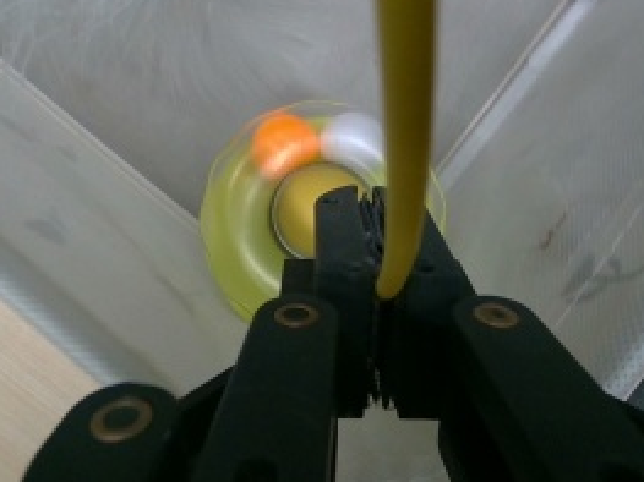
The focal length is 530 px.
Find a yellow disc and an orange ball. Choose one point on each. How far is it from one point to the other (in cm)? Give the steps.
Yellow disc: pixel (295, 226), depth ~ 17.1 cm
Orange ball: pixel (287, 143), depth ~ 17.0 cm
Gap in the image plane ~ 2.7 cm
Depth gap = 17.1 - 17.0 = 0.1 cm
Total distance = sqrt(gap in the image plane**2 + depth gap**2) = sqrt(2.7**2 + 0.1**2) = 2.7 cm
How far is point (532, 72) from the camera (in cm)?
28.2
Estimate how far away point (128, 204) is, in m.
0.264
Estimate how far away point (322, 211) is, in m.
0.115
